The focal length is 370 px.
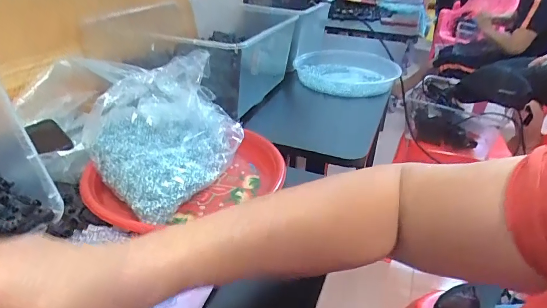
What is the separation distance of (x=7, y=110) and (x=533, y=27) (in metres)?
2.244

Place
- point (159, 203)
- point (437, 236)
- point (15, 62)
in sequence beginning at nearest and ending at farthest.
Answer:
1. point (437, 236)
2. point (159, 203)
3. point (15, 62)

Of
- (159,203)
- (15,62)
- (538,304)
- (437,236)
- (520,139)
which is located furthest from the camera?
(520,139)

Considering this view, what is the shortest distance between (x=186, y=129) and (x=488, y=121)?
41.94 inches

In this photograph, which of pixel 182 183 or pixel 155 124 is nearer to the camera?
pixel 182 183

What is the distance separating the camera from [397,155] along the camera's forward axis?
1321 mm

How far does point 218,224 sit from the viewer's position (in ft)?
0.879

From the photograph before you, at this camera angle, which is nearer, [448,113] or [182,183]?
[182,183]

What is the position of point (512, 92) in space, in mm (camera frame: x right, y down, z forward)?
(770, -197, 1183)

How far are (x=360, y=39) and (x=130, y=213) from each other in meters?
0.999

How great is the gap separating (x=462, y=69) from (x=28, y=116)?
2.371 metres

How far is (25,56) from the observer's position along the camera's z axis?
0.554 meters

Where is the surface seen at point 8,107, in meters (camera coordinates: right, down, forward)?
(-0.239, -0.042, 0.339)

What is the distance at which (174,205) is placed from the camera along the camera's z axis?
413 mm

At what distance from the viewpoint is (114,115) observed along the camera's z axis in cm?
50.3

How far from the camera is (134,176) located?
42.0 centimetres

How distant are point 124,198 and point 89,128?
0.126m

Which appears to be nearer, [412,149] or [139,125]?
[139,125]

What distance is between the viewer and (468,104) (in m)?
1.221

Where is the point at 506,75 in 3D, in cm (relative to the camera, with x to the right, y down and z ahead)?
(75.0, -25.3, 118.2)

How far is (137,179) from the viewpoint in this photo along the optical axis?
41.8 centimetres

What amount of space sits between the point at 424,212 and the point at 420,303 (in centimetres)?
48.0

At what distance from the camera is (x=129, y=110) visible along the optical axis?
20.31 inches
